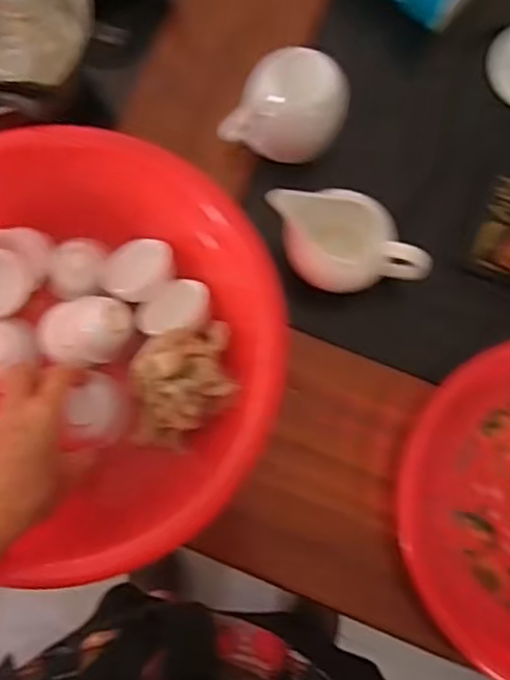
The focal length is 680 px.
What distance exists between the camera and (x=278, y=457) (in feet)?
1.781

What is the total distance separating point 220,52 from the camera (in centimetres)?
60.9

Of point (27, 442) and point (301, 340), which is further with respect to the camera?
point (301, 340)

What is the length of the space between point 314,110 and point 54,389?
0.952 ft

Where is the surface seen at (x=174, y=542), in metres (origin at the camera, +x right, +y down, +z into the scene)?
(-0.049, 0.124, 0.408)

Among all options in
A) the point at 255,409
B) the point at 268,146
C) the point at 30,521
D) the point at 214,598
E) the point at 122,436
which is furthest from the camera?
the point at 214,598

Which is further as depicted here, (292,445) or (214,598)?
(214,598)

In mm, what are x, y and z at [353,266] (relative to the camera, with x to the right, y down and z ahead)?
(74, -55, 529)

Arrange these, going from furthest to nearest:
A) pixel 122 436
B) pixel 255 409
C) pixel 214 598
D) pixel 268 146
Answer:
pixel 214 598 → pixel 268 146 → pixel 122 436 → pixel 255 409

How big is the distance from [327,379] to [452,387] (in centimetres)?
9.3

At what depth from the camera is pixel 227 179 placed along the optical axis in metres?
0.587

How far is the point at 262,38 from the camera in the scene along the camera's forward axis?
2.039 feet

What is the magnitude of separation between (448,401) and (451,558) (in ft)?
0.369

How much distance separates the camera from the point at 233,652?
1.234 feet

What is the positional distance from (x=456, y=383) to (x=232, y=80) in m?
0.319

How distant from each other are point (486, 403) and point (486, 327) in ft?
0.493

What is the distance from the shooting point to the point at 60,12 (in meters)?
0.515

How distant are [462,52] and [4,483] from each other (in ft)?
1.693

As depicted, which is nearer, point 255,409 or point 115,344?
point 255,409

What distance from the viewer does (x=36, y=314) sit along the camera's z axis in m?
0.528

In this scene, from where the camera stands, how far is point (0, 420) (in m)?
0.432

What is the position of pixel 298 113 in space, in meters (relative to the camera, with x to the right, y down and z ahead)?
(0.032, -0.175, 0.539)

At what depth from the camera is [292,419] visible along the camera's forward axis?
21.38 inches
